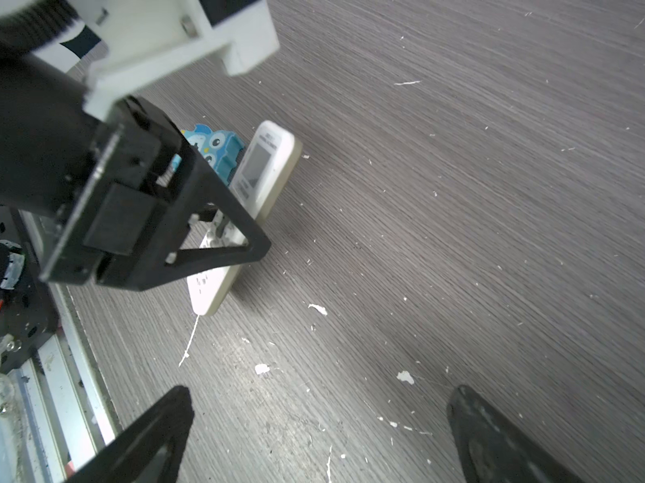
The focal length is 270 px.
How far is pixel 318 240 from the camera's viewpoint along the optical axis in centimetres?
22.9

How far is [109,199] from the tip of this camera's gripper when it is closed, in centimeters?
10.0

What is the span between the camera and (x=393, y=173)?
0.765ft

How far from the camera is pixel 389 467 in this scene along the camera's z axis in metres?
0.17

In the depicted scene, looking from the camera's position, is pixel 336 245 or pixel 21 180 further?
pixel 336 245

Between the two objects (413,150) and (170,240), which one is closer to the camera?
(170,240)

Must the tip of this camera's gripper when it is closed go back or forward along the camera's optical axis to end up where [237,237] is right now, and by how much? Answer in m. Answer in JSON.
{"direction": "forward", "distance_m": 0.076}

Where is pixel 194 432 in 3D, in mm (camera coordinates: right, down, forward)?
(-97, 135, 203)

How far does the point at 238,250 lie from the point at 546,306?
0.664 ft

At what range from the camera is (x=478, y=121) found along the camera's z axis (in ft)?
0.76

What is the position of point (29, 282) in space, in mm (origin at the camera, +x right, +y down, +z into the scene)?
(-297, 38, 274)

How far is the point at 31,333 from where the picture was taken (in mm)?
255

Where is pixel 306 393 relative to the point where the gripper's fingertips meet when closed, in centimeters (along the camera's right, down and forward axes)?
(-1.1, 5.1, 10.0)

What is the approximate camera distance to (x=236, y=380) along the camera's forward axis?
20.8 centimetres

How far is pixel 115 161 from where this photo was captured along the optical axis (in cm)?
9.4

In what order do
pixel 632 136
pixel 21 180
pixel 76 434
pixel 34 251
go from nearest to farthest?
pixel 21 180 → pixel 632 136 → pixel 76 434 → pixel 34 251

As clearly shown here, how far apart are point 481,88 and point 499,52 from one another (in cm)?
4.1

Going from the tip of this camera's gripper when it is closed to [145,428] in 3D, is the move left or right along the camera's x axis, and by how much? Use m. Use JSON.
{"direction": "left", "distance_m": 0.046}

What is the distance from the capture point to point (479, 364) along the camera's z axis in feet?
0.58

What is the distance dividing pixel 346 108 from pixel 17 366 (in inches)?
15.34

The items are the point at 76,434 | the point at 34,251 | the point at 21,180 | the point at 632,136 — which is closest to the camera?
the point at 21,180

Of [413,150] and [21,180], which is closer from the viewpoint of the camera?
[21,180]

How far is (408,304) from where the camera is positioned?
0.20m

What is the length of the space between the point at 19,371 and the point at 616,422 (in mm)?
464

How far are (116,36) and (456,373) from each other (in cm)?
24.1

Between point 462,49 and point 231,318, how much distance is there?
31.2cm

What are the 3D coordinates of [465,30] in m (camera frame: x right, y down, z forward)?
(0.138, -0.191, 0.264)
